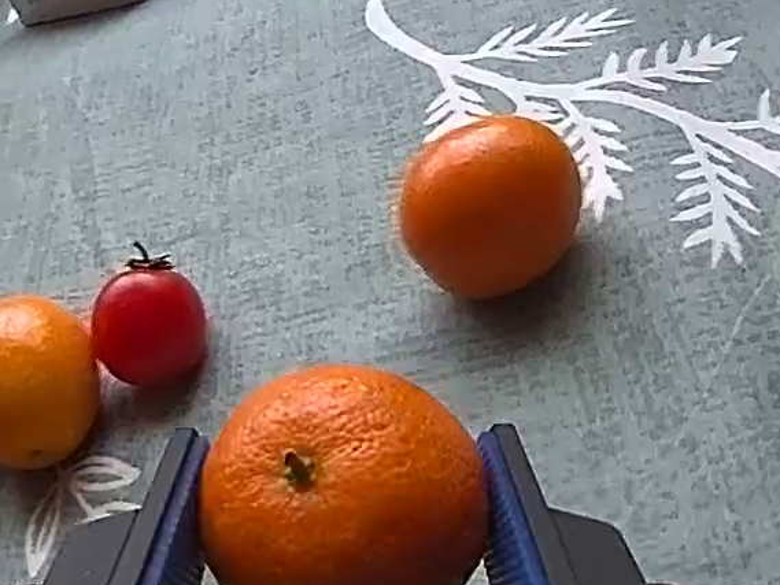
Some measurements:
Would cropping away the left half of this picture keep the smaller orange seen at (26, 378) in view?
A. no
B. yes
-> A.
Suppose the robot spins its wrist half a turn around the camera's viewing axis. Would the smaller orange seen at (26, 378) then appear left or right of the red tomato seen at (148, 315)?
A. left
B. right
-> B.
